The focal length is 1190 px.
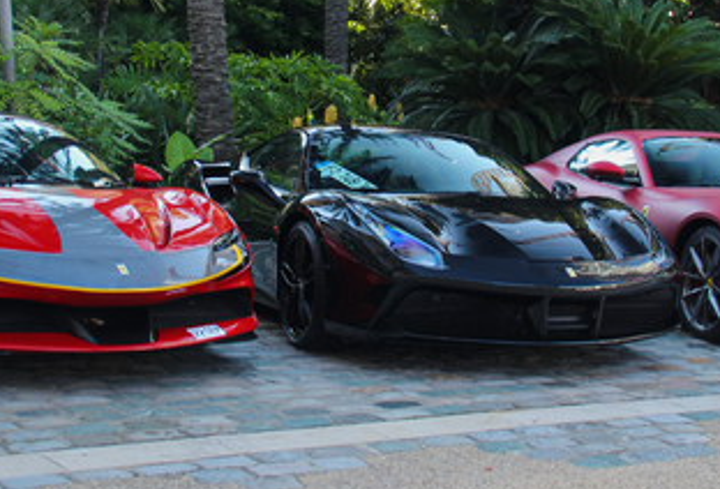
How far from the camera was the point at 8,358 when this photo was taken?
5.96m

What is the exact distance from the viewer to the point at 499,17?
1481cm

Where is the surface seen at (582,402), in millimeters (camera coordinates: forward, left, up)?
(5437, -1006, -710)

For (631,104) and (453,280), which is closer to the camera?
(453,280)

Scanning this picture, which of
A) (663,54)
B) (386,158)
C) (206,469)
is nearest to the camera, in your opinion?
(206,469)

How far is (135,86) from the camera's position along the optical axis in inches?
584

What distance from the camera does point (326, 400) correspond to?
17.6 ft

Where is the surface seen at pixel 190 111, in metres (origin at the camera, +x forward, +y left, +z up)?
(14.78, 2.12, 1.66)

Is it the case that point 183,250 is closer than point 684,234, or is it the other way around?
point 183,250

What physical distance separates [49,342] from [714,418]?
2.86 m

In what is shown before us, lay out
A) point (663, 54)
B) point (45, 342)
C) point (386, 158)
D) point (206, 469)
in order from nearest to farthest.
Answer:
point (206, 469), point (45, 342), point (386, 158), point (663, 54)

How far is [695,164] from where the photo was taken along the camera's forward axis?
8087 mm

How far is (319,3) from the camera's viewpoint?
27443 mm

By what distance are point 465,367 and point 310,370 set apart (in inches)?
31.9

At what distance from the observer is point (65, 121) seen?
11.5 m

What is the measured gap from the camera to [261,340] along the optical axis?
273 inches

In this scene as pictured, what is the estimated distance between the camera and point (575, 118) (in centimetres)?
1405

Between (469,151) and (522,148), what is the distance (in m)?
6.24

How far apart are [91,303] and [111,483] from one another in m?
1.33

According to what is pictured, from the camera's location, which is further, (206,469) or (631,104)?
(631,104)

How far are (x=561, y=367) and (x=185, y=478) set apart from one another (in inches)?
110

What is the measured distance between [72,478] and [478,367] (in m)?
2.76

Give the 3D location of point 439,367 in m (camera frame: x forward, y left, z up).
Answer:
(6.21, -0.41, -0.63)
